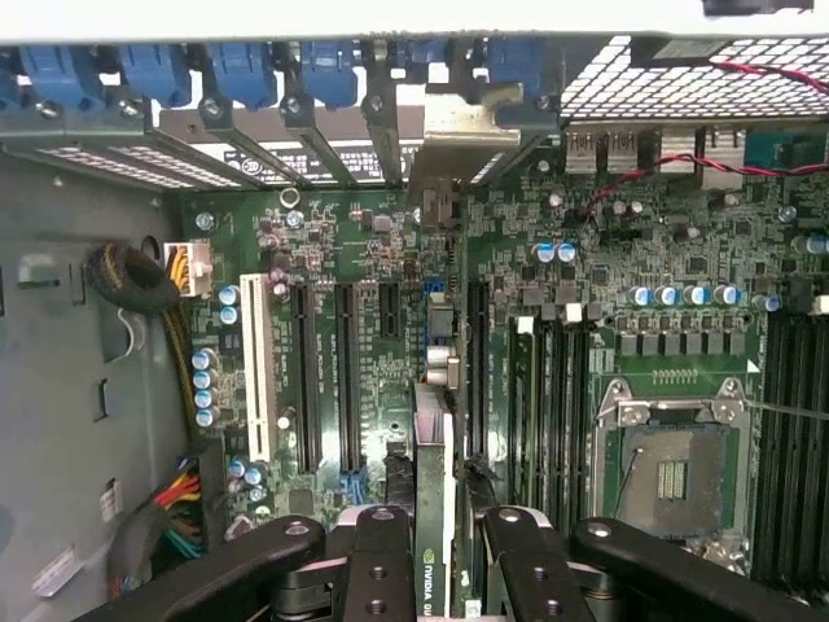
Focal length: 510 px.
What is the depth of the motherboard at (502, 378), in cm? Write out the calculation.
Real size ≈ 27.3 cm
Opposite edges: (198, 420), (765, 342)
Size in the image = sqrt((765 - 198)^2 + (420 - 342)^2) = 572 px
Depth = focal length * real size / size in the image = 510 * 27.3 / 572 = 24.3 cm
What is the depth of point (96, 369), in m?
0.18
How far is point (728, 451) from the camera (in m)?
0.25
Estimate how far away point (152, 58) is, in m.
0.11
